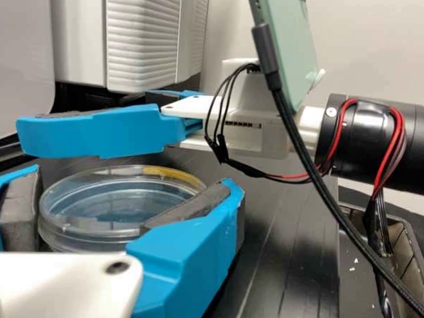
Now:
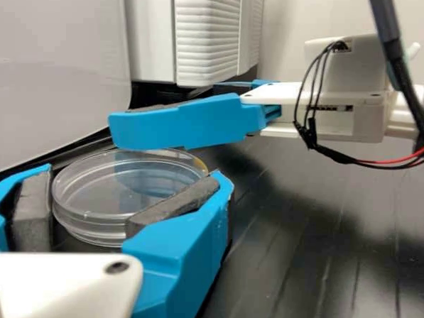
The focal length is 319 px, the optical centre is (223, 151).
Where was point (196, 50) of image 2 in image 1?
[128, 56]
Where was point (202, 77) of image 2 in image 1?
[134, 83]
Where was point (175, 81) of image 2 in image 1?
[105, 86]
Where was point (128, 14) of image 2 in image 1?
[56, 13]
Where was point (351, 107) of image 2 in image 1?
[260, 125]
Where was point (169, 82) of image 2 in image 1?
[99, 86]
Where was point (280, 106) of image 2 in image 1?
[201, 120]
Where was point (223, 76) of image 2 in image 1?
[158, 83]
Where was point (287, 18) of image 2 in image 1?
[229, 31]
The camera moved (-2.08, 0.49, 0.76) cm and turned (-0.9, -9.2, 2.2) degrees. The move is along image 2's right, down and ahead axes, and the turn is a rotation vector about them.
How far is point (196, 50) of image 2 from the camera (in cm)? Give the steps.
Same point in image 1: (128, 56)
Lens distortion: small
Without the rotation = (128, 56) rotated by (0.9, 9.2, -2.2) degrees = (178, 57)
Disparity in x = 178 - 196 = -18 px
Pixels from centre = 178 - 223 = -45 px
Depth = (focal length · move right - pixels from centre · move ahead) / disparity = (319 · (-2.08) - (-45) · 0.76) / (-18) = (-663.52 - (-34.2)) / (-18) = -629.32 / (-18) = 35.0 cm
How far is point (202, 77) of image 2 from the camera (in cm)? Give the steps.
Same point in image 1: (134, 83)
Lens distortion: small
Without the rotation = (134, 83) rotated by (0.9, 9.2, -2.2) degrees = (185, 82)
Disparity in x = 185 - 202 = -17 px
Pixels from centre = 185 - 223 = -38 px
Depth = (focal length · move right - pixels from centre · move ahead) / disparity = (319 · (-2.08) - (-38) · 0.76) / (-17) = (-663.52 - (-28.88)) / (-17) = -634.64 / (-17) = 37.3 cm
